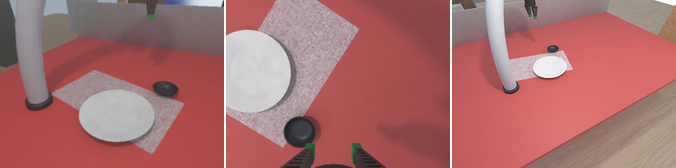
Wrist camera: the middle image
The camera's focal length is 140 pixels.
The camera is separated from the plate at (255, 71) by 39.7cm.
The bowl at (299, 131) has a depth from the camera of 41.0cm.
From the lens, the spot at (415, 79) is about 41.6cm away.
The spot at (233, 76) is at a depth of 39.6cm.
From where the picture was taken, the spot at (238, 61) is about 39.4cm away.
The z-distance from the camera to the spot at (396, 137) is 42.5cm.
